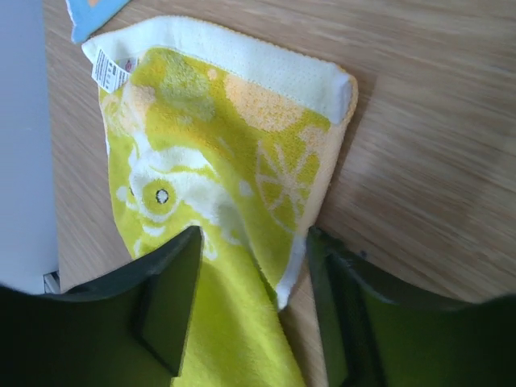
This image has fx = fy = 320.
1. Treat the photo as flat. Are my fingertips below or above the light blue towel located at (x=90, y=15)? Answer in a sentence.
In the photo, the fingertips are below the light blue towel located at (x=90, y=15).
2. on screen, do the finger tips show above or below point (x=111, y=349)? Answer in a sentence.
In the frame, the finger tips are above point (x=111, y=349).
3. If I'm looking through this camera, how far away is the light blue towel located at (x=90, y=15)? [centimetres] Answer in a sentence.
It's about 24.1 cm away.
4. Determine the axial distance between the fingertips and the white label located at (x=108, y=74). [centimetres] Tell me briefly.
Estimated 11.6 cm.
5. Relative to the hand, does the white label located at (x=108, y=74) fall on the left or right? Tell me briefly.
Left, no doubt.
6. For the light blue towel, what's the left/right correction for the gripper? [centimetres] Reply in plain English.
12.8 cm to the left to line up with the light blue towel.
